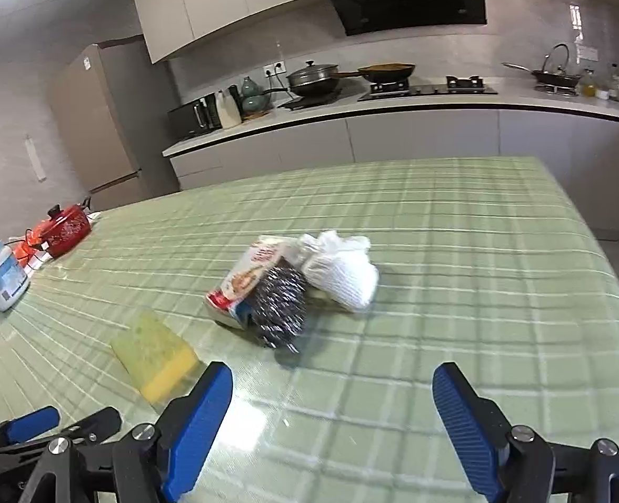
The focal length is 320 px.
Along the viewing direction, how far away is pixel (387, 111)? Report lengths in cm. 142.2 centimeters
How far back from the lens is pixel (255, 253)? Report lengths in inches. 12.7 inches
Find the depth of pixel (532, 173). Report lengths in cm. 40.1 centimeters
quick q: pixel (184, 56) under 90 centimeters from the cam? no
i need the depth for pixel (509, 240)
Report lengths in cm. 28.8 centimeters
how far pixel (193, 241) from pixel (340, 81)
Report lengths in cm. 176.2 centimeters
